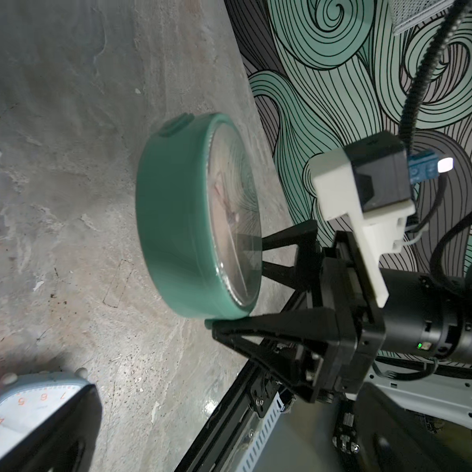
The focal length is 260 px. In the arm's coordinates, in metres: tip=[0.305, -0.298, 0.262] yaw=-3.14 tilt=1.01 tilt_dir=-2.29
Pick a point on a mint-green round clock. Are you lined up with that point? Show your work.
Mint-green round clock: pixel (198, 213)
Going straight down, the gripper lands at: (44, 336)
Offset right in the picture: about 0.002 m
Offset up in the picture: about 0.067 m
Picture right, in the arm's axes = (cos(yaw), sin(yaw)) = (cos(-3.14), sin(-3.14)) = (-1.000, -0.002)
Picture up, in the arm's axes = (-sin(yaw), cos(yaw)) = (0.002, -1.000)
Move = offset right * picture right + offset up * picture up = 0.002 * (-1.000, -0.002) + 0.067 * (0.002, -1.000) = (-0.002, -0.067) m
Goal = tip + move = (0.305, -0.298) + (-0.002, -0.067) = (0.303, -0.365) m
Distance to move = sqrt((-0.002)^2 + (-0.067)^2) = 0.067 m
Lined up (within 0.02 m)? 0.067 >= 0.02, so no
